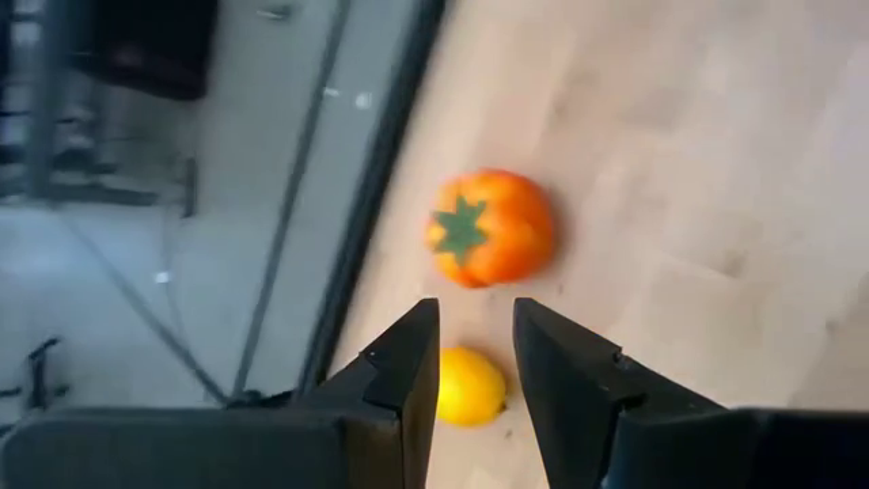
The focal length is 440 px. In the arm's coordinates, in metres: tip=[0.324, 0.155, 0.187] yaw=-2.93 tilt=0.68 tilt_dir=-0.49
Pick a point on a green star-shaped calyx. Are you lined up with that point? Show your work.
Green star-shaped calyx: pixel (463, 230)
Going straight down, the gripper lands at: (622, 297)
Offset right in the picture ~ -0.078 m
Offset up in the picture ~ 0.041 m
Picture right, in the arm's axes = (cos(yaw), sin(yaw)) = (cos(-2.93), sin(-2.93)) = (-0.978, -0.210)
Picture up, in the arm's axes = (-sin(yaw), cos(yaw)) = (0.210, -0.978)
Move = offset right * picture right + offset up * picture up = -0.078 * (-0.978, -0.210) + 0.041 * (0.210, -0.978) = (0.085, -0.024) m
New position = tip + move = (0.324, 0.155) + (0.085, -0.024) = (0.409, 0.131) m
Distance to move = sqrt(0.085**2 + (-0.024)**2) = 0.088 m
Lined up (within 0.02 m)? 0.088 >= 0.02, so no
